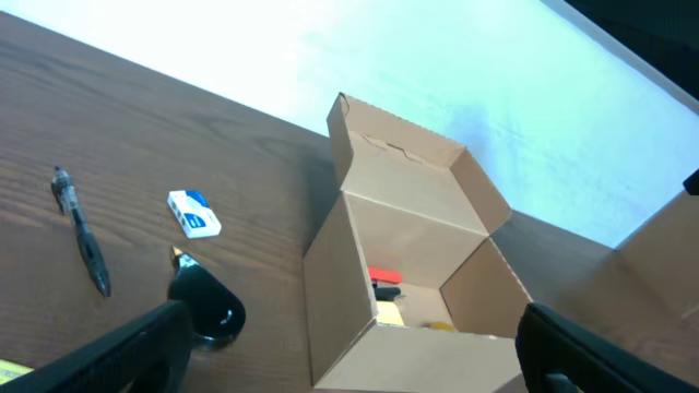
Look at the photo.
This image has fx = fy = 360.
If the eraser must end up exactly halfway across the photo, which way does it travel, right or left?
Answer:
right
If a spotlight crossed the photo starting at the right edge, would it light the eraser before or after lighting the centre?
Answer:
after
